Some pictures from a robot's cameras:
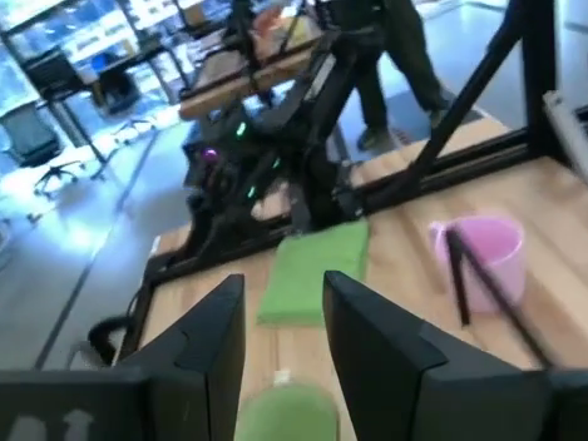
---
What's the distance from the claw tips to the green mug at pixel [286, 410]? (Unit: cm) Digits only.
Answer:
26.8
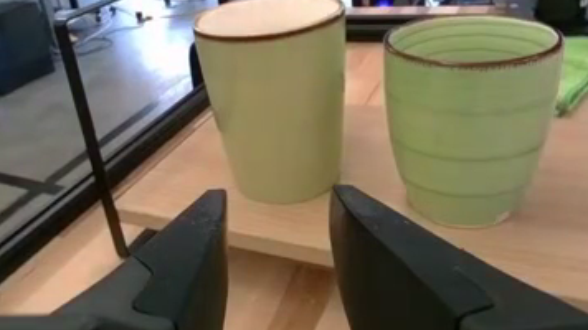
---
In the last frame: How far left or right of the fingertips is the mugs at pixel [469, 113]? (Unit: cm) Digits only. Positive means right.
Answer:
10.8
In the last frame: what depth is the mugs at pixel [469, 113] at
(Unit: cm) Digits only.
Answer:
26.1
